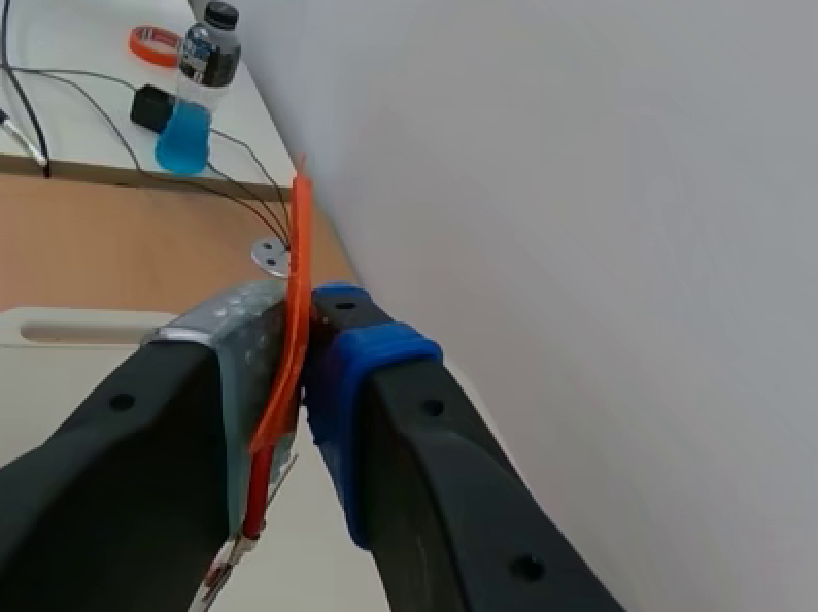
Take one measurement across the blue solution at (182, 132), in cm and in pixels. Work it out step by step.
True size ≈ 9.1 cm
Opposite edges: (179, 174), (185, 102)
Size in pixels = √((185 - 179)² + (174 - 102)²) = 72 px
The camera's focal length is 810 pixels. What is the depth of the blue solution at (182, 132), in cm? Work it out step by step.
Distance = focal length × true size / size in pixels = 810 × 9.1 / 72 = 102.4 cm
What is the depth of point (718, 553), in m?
0.60
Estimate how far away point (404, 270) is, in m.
0.95
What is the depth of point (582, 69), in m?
0.72
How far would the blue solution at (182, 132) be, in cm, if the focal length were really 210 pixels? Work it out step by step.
Distance = focal length × true size / size in pixels = 210 × 9.1 / 72 = 26.5 cm
